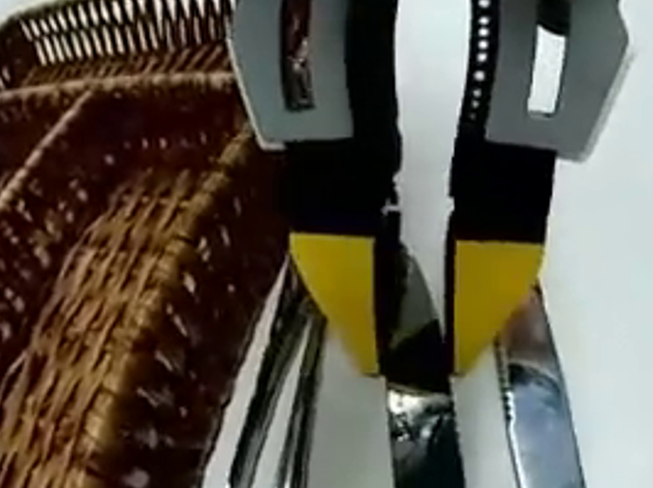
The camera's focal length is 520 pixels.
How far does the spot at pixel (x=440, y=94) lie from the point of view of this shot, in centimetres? It's 23.1 cm away.
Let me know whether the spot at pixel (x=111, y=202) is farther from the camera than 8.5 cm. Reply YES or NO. YES
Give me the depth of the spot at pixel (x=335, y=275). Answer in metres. 0.124 m, roughly.
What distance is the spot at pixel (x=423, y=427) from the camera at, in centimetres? Close to 13.1 cm.
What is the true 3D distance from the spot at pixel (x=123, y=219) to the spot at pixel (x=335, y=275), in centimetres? I'd say 10.5 cm.
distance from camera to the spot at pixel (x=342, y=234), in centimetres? I'd estimate 11.9 cm.
